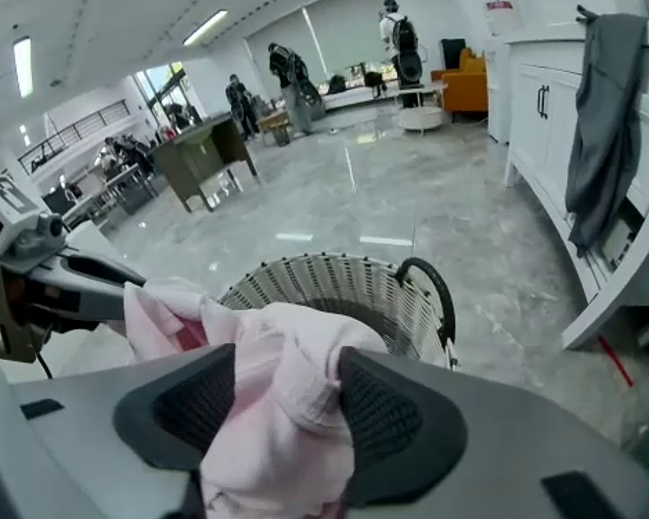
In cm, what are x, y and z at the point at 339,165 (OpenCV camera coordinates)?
(15.2, -82.2, 176.6)

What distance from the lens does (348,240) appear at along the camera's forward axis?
1.024 metres

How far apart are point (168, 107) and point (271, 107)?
2591 mm

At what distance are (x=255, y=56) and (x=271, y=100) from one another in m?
1.224

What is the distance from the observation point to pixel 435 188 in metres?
1.168

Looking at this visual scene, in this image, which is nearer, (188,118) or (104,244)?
(104,244)

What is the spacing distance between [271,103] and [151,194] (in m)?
3.742

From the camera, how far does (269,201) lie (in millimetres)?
1581

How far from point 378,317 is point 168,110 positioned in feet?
16.734

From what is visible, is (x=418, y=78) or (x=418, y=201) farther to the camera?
(x=418, y=78)

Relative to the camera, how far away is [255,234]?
1268 millimetres

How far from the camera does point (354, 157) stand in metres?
1.826

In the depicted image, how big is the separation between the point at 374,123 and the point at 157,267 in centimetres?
305.6

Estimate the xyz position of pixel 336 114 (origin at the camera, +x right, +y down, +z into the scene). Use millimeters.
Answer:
(364, -3033, 3916)

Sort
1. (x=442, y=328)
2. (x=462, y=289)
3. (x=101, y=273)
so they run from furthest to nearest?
1. (x=462, y=289)
2. (x=442, y=328)
3. (x=101, y=273)

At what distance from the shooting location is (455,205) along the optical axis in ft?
3.358

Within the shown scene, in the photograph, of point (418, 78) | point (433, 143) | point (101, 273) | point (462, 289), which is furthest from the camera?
point (418, 78)

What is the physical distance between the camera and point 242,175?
2.367m

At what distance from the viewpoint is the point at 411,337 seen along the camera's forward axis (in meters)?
0.348

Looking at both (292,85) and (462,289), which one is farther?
(292,85)

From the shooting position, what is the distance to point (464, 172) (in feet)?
4.034

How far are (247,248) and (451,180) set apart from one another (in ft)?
4.324

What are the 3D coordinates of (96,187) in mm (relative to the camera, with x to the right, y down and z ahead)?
(-4635, -1492, 2635)
